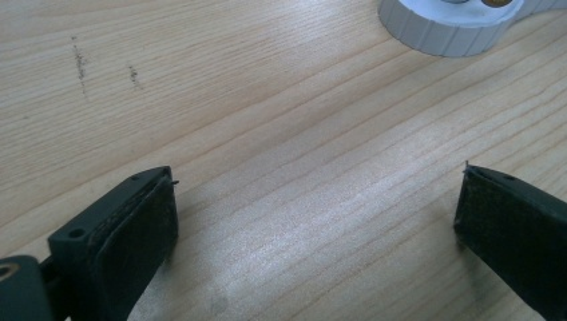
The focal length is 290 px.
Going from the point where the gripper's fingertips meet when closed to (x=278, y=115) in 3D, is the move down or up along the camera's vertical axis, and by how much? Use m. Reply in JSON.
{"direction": "up", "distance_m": 0.025}

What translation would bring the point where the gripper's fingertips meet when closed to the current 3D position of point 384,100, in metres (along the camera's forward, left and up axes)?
(0.005, -0.032, 0.032)

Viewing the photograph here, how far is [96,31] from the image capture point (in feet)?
0.459

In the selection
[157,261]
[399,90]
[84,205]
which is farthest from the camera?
[399,90]

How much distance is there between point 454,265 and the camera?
90 mm

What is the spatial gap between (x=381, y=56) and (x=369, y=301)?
10.0cm

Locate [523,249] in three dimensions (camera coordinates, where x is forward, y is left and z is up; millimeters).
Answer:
(65, -54, -20)

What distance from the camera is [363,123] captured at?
0.114 meters

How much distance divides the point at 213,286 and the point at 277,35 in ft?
0.363

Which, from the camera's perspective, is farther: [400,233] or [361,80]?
[361,80]

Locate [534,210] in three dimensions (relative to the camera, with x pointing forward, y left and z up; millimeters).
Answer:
(62, -54, -11)

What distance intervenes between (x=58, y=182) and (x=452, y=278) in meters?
0.138

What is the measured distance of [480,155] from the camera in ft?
0.350

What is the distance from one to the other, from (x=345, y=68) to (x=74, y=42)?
128mm

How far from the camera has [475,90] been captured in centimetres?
12.0

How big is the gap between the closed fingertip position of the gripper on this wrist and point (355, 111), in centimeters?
3.3

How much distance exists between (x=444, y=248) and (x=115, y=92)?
13.9 centimetres

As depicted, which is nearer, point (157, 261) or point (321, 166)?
point (157, 261)

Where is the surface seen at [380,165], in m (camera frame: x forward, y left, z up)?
(0.106, -0.035, -0.002)

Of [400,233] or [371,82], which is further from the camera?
[371,82]

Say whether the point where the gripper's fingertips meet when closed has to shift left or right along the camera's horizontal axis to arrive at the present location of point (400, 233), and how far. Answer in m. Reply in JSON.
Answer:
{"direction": "right", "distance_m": 0.029}

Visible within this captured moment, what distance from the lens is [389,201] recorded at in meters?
0.100

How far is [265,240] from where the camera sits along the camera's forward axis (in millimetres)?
94

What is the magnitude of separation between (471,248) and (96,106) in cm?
14.6

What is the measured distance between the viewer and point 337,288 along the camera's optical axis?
0.088 meters

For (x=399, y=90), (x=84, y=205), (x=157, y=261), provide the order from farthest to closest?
(x=399, y=90) > (x=84, y=205) > (x=157, y=261)

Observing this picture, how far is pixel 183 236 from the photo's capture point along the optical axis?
95mm
